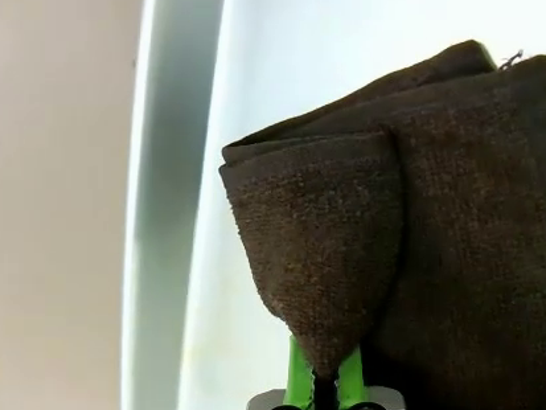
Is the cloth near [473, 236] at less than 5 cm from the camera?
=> no
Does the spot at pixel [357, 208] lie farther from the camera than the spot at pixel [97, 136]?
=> no
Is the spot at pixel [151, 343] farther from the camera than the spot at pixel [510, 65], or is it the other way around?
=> the spot at pixel [151, 343]
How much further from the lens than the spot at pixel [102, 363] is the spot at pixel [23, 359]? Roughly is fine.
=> approx. 6 cm
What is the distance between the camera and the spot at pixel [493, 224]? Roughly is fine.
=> approx. 11 cm
